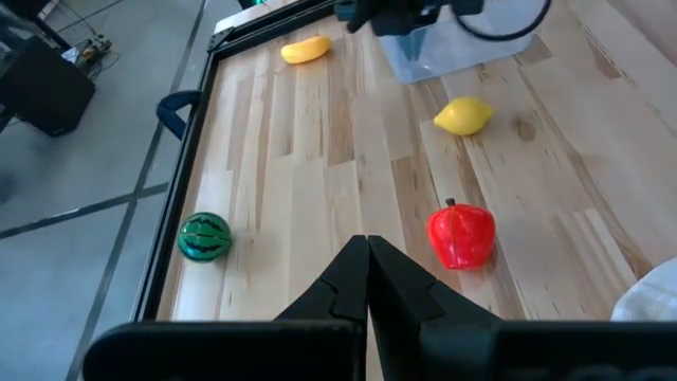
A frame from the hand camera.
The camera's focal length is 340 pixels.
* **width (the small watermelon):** 2.4 inches
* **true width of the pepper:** 2.3 inches
